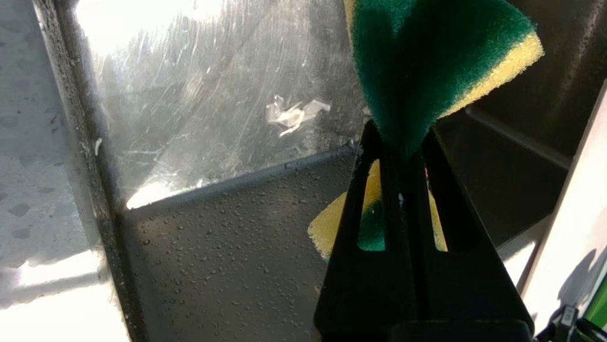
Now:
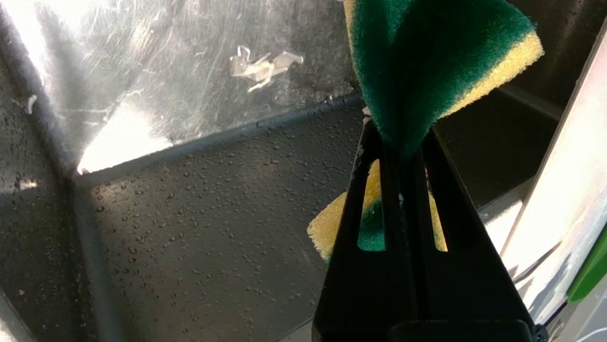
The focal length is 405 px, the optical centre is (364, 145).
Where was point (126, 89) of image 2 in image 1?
[175, 133]
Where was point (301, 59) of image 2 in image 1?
[327, 107]
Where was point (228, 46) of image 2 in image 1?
[265, 96]
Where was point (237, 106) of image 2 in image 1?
[269, 149]
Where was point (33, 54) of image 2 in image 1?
[104, 103]
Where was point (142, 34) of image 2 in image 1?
[195, 86]
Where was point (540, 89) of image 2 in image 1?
[545, 136]
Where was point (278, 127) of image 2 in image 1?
[305, 168]
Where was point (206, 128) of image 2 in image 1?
[240, 168]
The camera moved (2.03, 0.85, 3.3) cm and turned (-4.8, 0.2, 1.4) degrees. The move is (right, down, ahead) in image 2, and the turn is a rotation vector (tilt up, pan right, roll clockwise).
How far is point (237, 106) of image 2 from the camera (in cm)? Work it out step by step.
In image 1: (269, 149)
Lens distortion: small
Corrected for the turn = (269, 149) rotated by (4.8, -0.2, -1.4) degrees = (267, 117)
Shift in x = 267 - 237 = 30 px
Pixels from centre = 267 - 364 = -97 px
Depth = (focal length * move right - pixels from centre * move ahead) / shift = (405 * 2.03 - (-97) * 3.3) / 30 = (822.15 - (-320.1)) / 30 = 1142.25 / 30 = 38.1 cm
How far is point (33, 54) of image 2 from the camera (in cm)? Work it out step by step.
In image 1: (104, 103)
Lens distortion: too large to triangulate
Depth ≈ 25.8 cm
